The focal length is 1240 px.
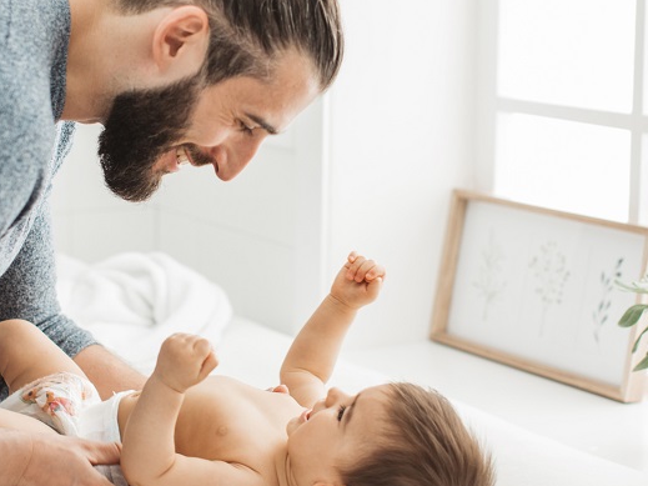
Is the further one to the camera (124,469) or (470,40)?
(470,40)

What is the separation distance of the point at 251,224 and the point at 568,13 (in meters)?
0.84

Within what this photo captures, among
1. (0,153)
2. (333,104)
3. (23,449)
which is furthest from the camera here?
(333,104)

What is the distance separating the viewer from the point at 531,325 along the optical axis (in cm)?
247

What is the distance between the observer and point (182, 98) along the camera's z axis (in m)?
1.32

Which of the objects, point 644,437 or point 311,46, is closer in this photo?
point 311,46

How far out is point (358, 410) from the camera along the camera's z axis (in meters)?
1.46

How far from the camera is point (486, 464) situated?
4.65 ft

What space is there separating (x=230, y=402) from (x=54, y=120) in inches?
18.4

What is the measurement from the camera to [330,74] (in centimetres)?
138

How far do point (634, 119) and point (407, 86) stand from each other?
0.50 meters

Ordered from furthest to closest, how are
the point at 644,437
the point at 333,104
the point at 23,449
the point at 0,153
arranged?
the point at 333,104
the point at 644,437
the point at 23,449
the point at 0,153

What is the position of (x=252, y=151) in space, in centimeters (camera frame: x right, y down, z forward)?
(-8, -10, 141)

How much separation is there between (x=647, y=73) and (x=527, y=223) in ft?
1.30

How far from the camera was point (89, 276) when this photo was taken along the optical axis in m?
2.68

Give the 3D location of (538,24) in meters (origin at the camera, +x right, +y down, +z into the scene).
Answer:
(0.43, -0.44, 2.53)

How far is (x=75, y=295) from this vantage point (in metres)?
2.63

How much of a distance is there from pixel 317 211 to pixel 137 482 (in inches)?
48.6

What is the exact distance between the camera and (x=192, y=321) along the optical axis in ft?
8.11

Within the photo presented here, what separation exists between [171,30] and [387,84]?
1.33 m

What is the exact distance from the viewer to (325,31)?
134cm

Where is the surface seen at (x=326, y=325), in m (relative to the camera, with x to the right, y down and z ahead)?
(0.00, 0.12, 1.79)

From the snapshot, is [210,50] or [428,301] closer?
[210,50]
